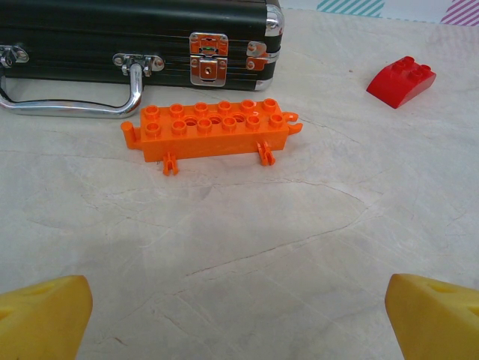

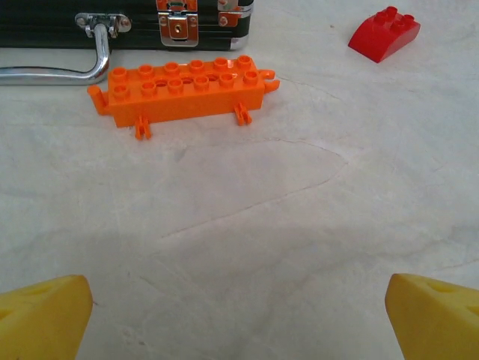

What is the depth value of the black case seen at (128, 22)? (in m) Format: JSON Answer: {"value_m": 0.199}
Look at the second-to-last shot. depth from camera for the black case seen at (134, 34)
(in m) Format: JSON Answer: {"value_m": 0.200}
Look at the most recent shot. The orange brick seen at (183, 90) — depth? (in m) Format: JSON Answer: {"value_m": 0.180}
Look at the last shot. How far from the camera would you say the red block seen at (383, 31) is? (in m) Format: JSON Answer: {"value_m": 0.238}
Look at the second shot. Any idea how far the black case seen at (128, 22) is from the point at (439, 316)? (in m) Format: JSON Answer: {"value_m": 0.227}
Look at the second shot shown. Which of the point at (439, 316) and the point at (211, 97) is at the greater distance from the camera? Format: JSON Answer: {"value": "point at (211, 97)"}
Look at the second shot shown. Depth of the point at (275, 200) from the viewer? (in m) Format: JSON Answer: {"value_m": 0.163}
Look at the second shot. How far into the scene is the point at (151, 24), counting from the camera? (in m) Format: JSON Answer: {"value_m": 0.204}
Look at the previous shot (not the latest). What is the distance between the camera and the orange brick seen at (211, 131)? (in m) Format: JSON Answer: {"value_m": 0.187}
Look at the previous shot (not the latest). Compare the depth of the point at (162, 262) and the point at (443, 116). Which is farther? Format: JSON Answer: {"value": "point at (443, 116)"}
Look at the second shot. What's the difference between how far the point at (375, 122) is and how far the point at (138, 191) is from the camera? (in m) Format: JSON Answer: {"value_m": 0.044}
